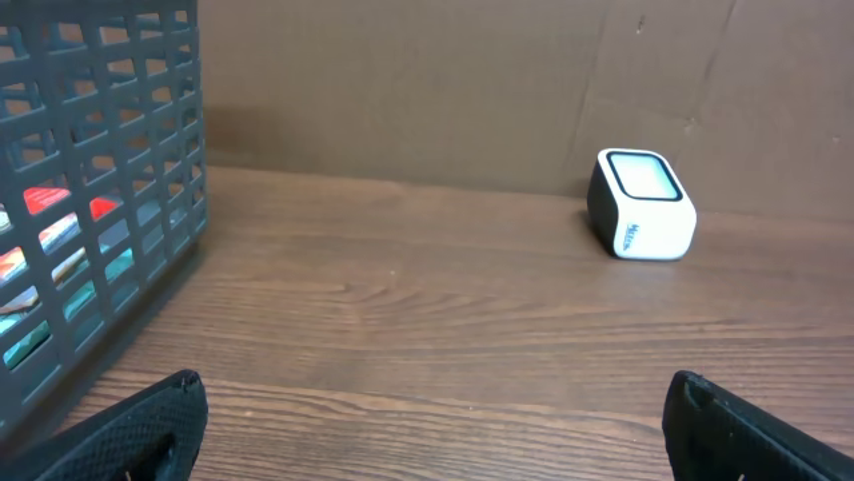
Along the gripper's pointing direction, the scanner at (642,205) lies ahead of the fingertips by 36 cm.
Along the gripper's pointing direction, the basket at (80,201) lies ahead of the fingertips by 15 cm.
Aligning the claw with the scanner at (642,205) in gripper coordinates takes 23 cm to the right and 10 cm down.
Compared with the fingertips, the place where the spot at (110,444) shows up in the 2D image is lower.
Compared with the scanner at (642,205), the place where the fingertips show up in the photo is lower.
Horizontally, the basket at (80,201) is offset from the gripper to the left.
